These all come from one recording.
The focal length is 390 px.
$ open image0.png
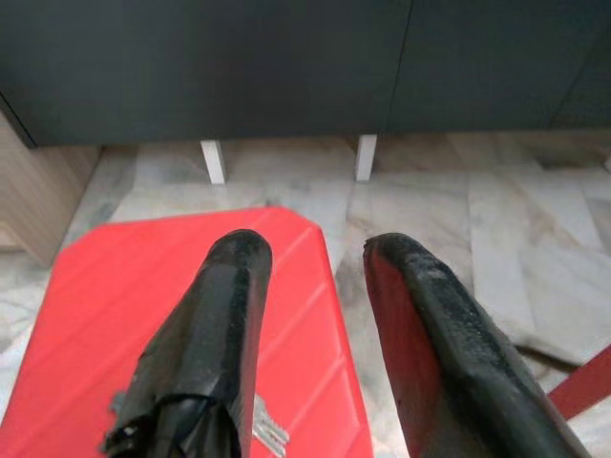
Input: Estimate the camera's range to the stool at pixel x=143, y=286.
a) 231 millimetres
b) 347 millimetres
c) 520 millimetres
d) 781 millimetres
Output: b
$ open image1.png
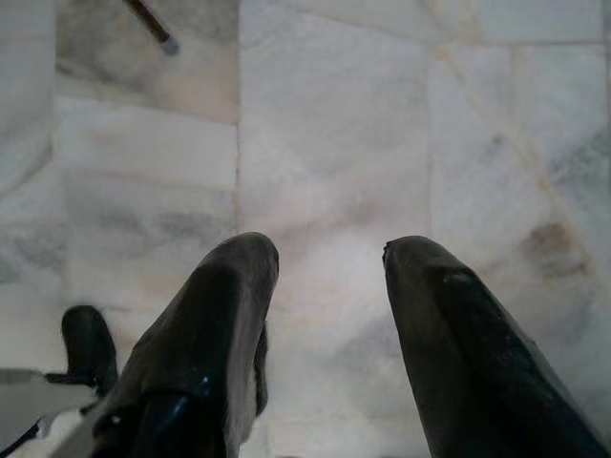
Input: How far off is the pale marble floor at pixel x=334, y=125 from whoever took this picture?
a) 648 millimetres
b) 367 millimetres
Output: a
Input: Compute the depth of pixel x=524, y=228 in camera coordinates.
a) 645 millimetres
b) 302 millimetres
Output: a
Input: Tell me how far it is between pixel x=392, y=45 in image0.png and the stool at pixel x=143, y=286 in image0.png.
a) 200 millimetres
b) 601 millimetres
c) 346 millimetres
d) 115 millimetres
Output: b
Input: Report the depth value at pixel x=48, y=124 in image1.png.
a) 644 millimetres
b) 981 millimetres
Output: a
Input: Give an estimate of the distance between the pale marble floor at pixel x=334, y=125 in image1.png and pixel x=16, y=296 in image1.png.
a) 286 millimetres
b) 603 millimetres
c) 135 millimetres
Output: b
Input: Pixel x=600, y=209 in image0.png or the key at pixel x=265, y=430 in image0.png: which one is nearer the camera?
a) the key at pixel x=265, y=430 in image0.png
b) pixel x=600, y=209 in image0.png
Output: a
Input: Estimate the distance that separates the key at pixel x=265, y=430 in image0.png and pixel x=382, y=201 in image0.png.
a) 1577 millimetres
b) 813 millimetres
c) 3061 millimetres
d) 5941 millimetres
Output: b
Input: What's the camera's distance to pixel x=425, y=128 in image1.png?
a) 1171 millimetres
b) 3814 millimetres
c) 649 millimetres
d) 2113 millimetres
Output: c
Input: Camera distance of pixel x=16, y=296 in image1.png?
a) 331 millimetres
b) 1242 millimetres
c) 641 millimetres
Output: c
